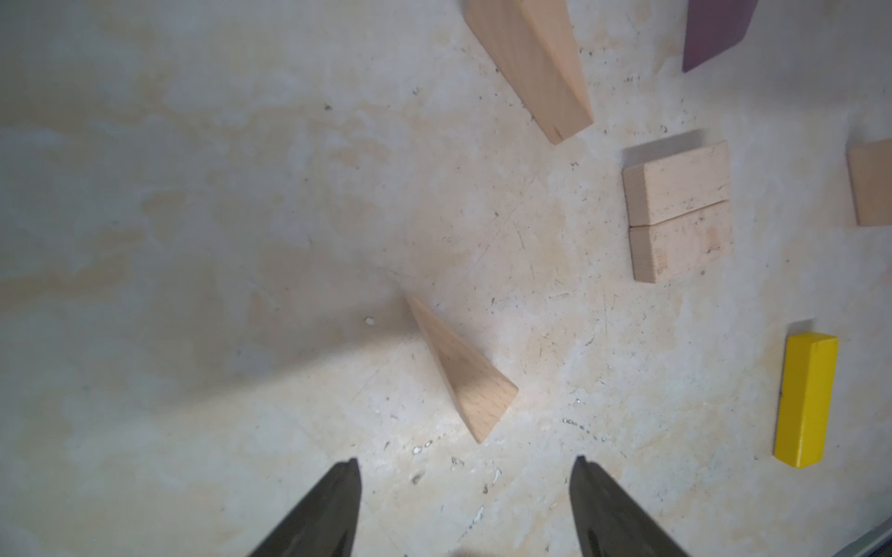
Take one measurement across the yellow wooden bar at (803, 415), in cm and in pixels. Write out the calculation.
True span ≈ 9.2 cm
Edge pixels: (797, 467), (813, 332)
Span in pixels = √((813 − 797)² + (467 − 332)²) = 136 px
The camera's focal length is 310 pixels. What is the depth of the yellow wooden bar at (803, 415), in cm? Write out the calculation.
Depth = focal length × true span ÷ span in pixels = 310 × 9.2 ÷ 136 = 21.0 cm
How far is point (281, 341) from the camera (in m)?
0.125
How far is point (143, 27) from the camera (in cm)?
10.1
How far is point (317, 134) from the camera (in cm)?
11.9
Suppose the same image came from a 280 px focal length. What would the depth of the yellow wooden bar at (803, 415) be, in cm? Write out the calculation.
Depth = focal length × true span ÷ span in pixels = 280 × 9.2 ÷ 136 = 18.9 cm
